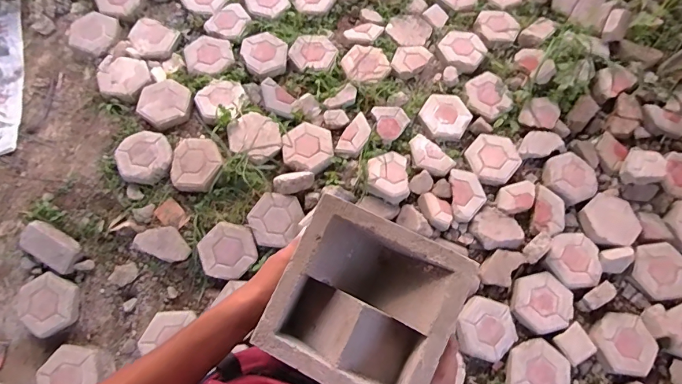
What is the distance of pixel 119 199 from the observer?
4.849ft

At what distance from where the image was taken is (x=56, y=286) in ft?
4.57

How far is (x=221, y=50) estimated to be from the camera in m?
1.72

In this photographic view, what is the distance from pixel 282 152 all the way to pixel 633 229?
1.38m

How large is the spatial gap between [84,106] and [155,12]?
53.8 cm

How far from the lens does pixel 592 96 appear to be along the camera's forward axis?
5.634 ft

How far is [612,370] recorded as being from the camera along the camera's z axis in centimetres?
136.4

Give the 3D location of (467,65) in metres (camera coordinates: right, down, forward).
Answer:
(0.564, -0.561, 1.785)

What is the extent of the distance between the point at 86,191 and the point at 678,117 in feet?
7.80

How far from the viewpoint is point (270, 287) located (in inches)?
19.21

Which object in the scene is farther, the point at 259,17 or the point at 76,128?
the point at 259,17

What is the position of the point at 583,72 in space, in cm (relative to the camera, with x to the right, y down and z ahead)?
(102.3, -50.4, 169.5)

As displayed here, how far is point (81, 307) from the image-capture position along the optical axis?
140.7 centimetres

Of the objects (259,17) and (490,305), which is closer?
(490,305)

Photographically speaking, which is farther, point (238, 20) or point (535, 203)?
point (238, 20)

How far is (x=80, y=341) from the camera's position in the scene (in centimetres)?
138.7

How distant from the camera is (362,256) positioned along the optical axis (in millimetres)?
512

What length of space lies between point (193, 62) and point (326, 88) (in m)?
0.57

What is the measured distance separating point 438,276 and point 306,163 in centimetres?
115.7

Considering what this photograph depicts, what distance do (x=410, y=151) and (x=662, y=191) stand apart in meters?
1.02

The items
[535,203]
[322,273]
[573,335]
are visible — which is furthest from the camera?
[535,203]

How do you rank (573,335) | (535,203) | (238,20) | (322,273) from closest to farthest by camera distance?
(322,273) → (573,335) → (535,203) → (238,20)

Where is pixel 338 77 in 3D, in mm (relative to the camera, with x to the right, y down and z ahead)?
(-11, -489, 1721)
